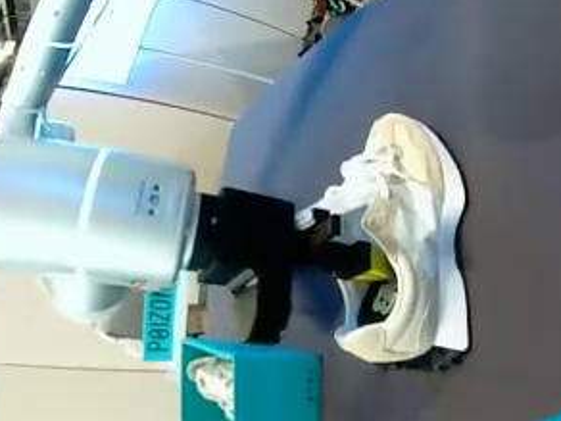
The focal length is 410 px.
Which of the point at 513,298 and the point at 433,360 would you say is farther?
the point at 433,360

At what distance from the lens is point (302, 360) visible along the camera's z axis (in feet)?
1.83

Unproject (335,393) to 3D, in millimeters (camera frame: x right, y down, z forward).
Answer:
(70, 253, 524)

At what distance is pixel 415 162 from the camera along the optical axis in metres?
0.39

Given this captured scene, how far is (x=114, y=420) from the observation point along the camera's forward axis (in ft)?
7.45

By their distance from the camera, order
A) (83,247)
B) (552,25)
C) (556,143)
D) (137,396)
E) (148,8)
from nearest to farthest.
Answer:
(83,247) → (556,143) → (552,25) → (148,8) → (137,396)

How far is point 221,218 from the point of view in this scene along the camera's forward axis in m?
0.30

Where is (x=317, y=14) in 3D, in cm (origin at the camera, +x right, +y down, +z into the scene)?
(17.3, -148.8, 282.5)

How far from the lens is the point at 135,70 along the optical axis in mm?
2248

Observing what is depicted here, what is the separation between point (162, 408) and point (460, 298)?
8.498ft

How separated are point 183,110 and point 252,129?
145.1cm

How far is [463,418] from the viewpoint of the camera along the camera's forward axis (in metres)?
0.32

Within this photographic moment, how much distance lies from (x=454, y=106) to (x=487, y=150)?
0.08m

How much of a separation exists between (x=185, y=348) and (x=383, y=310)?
58.7 cm

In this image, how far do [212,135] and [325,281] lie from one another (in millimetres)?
2011

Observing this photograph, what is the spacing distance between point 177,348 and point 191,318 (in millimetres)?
201

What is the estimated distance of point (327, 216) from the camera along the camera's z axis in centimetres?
30.7

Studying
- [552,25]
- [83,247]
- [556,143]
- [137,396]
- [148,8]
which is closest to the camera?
[83,247]

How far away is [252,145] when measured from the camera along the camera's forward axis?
1060mm

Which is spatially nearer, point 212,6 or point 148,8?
point 148,8

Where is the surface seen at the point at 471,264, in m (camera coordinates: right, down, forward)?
(0.186, 0.049, 0.364)

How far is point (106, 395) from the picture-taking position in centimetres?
228.1

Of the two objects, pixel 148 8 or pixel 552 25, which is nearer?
pixel 552 25
